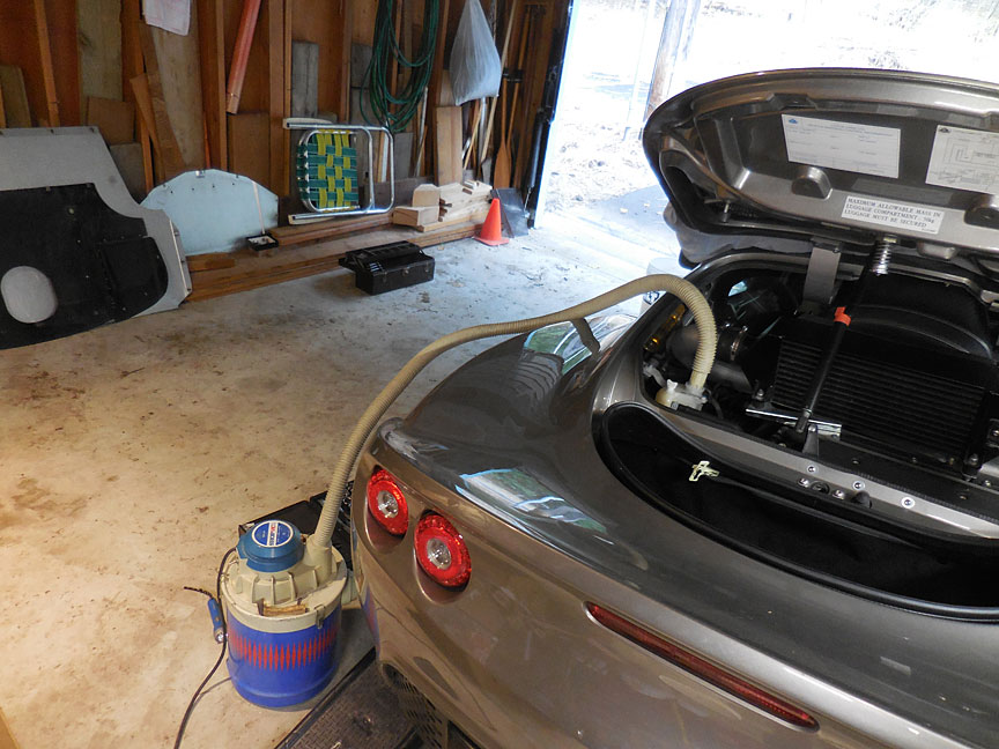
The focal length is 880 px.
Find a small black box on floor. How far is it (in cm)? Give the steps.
Location: (389, 267)
Edges: (341, 265), (433, 265)
Span in the image = 433 - 341 = 92 px
Physical span ≈ 45.1 cm
Distance from the camera = focal length × physical span / span in the image = 880 × 45.1 / 92 = 431.4 cm
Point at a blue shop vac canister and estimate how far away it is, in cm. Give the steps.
Location: (282, 615)
Edges: (280, 520), (282, 705)
Span in the image = √((282 - 280)² + (705 - 520)²) = 185 px
Physical span ≈ 39.1 cm
Distance from the camera = focal length × physical span / span in the image = 880 × 39.1 / 185 = 186.0 cm
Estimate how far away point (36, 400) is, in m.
2.933
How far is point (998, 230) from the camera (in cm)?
160.2
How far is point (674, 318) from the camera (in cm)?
203.2
